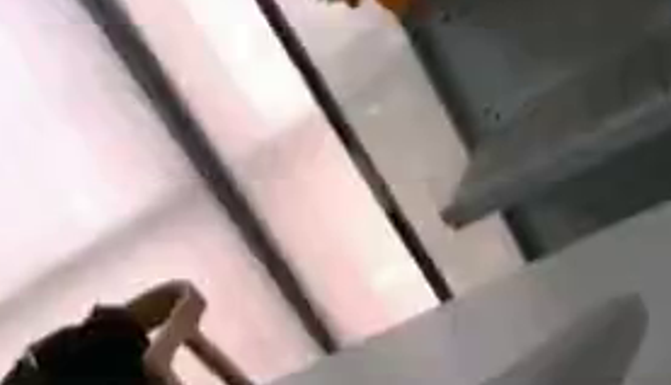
**What depth would a depth sensor at the camera report for pixel [73, 272]?**
7.7 ft

**Judge whether pixel [347, 168] lies more than 13 ft away from the camera. Reply YES or NO.**
NO

**How far apart are pixel [170, 325] and pixel [347, 168] in real space, point to point?**
1.7 ft

**Compare the depth of pixel [284, 35] and pixel [66, 301]. Which is farther?**
pixel [66, 301]

**Does pixel [420, 81] lie farther from the camera than pixel [241, 260]? Reply YES or NO.**
NO

